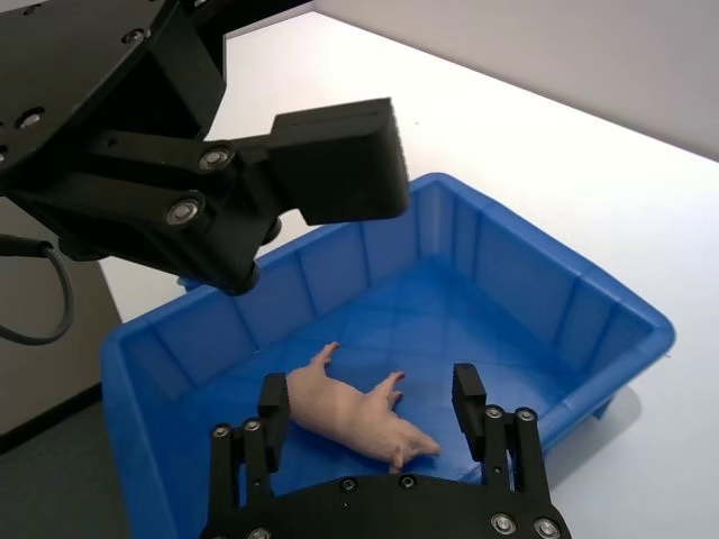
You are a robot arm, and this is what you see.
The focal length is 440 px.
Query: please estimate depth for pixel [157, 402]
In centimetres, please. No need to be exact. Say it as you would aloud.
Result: Twenty-five centimetres.
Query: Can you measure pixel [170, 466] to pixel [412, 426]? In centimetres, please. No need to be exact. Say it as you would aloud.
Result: Twelve centimetres.
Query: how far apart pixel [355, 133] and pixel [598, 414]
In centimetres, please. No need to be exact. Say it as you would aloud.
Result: Twenty-five centimetres.
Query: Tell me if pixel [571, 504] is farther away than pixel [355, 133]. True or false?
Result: True.
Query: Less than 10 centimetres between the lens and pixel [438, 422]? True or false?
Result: False.
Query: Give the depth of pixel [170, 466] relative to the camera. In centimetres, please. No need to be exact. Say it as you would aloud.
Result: Twenty-one centimetres.
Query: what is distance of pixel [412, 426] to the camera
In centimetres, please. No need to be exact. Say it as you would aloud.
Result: Twenty-four centimetres.
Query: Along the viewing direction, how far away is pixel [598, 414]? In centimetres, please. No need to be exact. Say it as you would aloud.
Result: Twenty-five centimetres.
